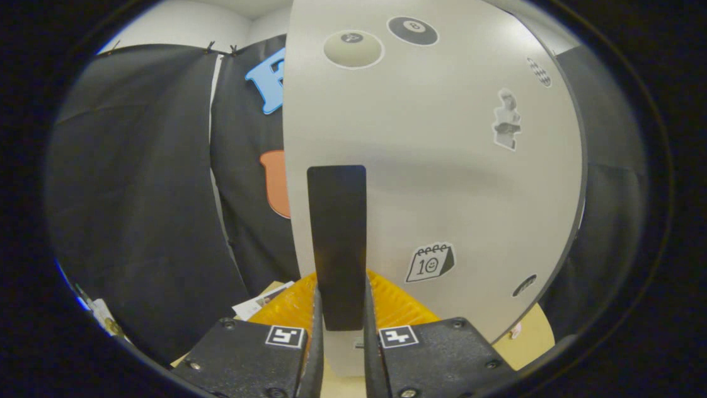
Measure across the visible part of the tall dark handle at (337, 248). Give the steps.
Actual span: about 3.3 cm
Edges: (313, 249), (366, 247)
Span in pixels = sqrt((366 - 313)^2 + (249 - 247)^2) = 53 px
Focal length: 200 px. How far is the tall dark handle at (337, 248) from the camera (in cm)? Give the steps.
Depth = focal length * actual span / span in pixels = 200 * 3.3 / 53 = 12.5 cm
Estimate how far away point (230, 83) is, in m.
0.80
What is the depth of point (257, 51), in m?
0.74
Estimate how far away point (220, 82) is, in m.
0.80
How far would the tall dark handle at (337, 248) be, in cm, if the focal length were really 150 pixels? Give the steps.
Depth = focal length * actual span / span in pixels = 150 * 3.3 / 53 = 9.3 cm
